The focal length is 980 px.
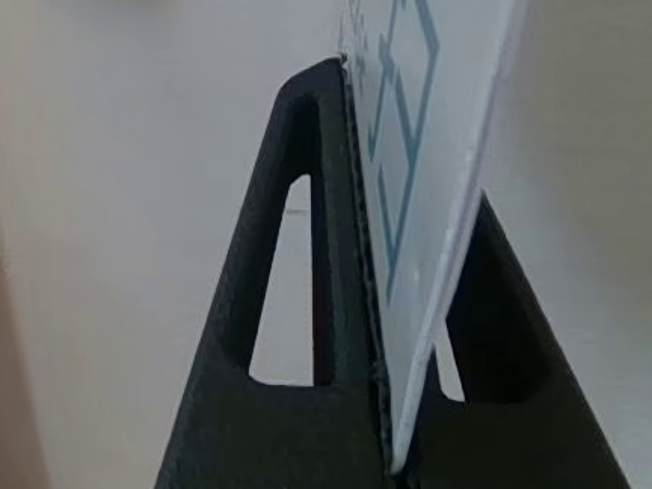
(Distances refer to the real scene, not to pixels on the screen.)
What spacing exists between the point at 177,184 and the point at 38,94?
0.077m

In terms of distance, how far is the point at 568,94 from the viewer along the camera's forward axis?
0.145 meters

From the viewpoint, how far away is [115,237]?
0.303 metres

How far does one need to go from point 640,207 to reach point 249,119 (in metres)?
0.096

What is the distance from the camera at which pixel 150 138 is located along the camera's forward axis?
0.254 metres

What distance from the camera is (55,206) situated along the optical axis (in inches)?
12.98

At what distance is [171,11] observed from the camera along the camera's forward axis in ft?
0.712

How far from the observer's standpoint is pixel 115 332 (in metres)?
0.341

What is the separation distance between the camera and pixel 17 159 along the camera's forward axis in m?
0.341

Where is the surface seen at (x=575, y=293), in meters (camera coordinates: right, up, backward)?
(0.041, -0.008, -0.164)

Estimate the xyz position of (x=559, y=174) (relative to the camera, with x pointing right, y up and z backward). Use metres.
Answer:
(0.036, 0.011, -0.154)

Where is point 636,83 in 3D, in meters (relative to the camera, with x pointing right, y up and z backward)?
(0.043, 0.022, -0.136)

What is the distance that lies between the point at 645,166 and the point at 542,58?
2.2cm

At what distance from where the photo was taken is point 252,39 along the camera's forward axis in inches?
7.80

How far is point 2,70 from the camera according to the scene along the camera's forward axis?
314 mm
